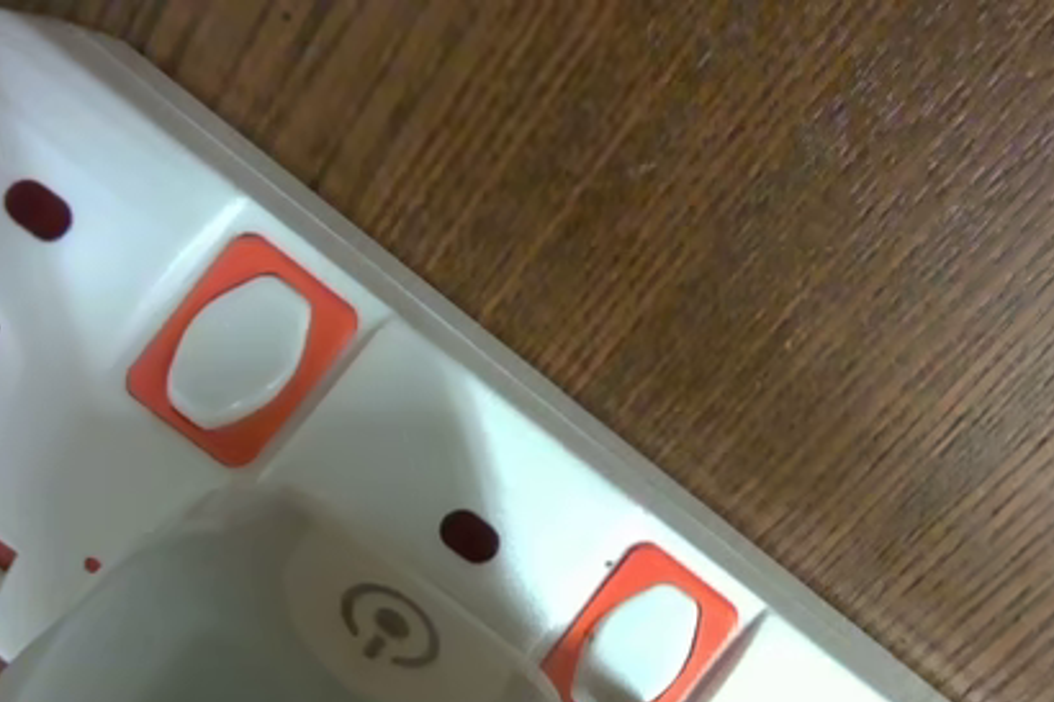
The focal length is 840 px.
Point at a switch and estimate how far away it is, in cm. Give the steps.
Pixel: (242, 345)
Edge pixels: (199, 312), (279, 392)
Size in the image = sqrt((279 - 199)**2 + (392 - 312)**2) = 113 px
Actual size ~ 1.3 cm
Distance = focal length * actual size / size in the image = 840 * 1.3 / 113 = 9.7 cm
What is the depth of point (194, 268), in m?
0.097
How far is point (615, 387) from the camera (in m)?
0.115
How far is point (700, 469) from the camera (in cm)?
11.8
